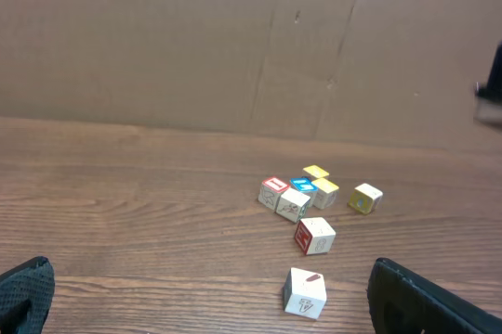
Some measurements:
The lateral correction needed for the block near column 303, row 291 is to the right.
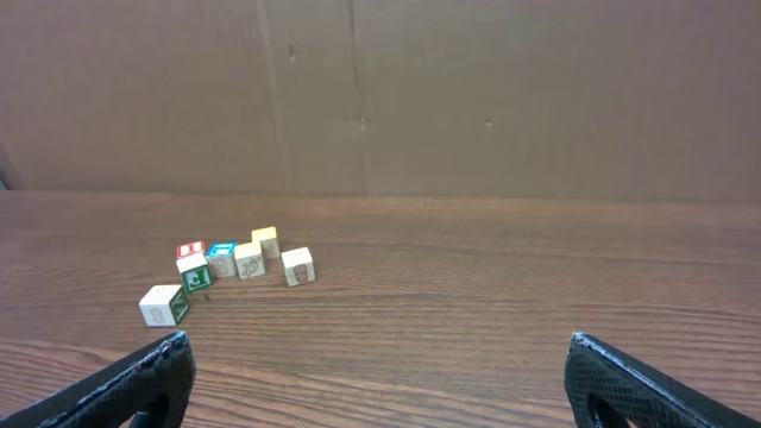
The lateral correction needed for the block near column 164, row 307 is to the left.
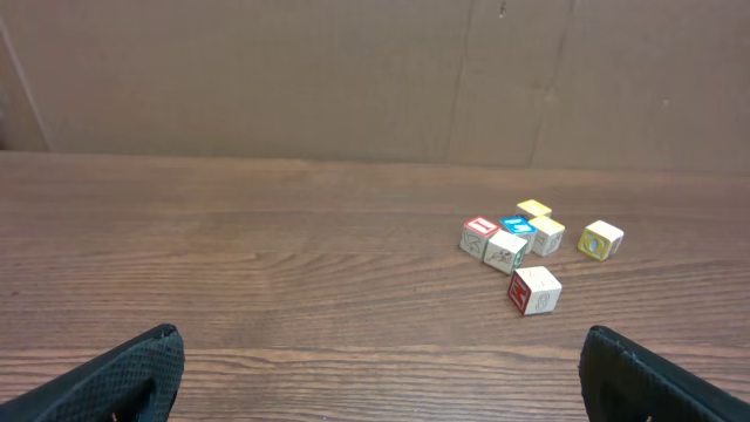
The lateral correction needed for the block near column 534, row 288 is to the right.
